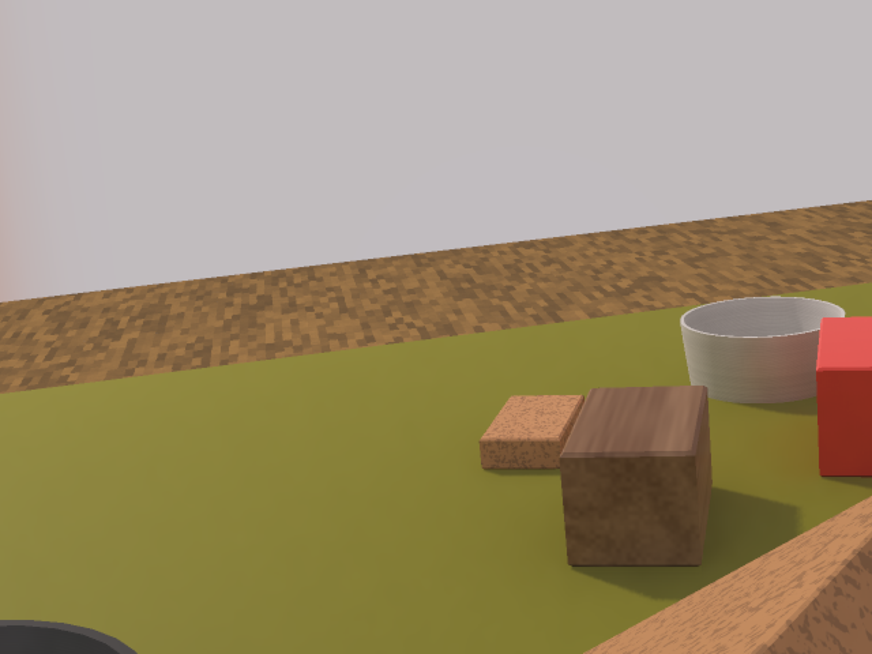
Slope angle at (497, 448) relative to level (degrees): 90°
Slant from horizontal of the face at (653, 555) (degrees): 90°
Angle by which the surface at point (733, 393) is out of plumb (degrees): 7°
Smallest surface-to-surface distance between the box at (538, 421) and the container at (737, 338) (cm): 5.3 centimeters
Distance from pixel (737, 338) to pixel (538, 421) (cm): 9.0 centimeters
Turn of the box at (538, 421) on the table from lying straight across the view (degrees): 74°
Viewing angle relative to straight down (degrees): 76°
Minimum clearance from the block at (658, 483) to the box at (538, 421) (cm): 2.3 centimeters
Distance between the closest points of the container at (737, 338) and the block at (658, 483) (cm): 8.7 centimeters
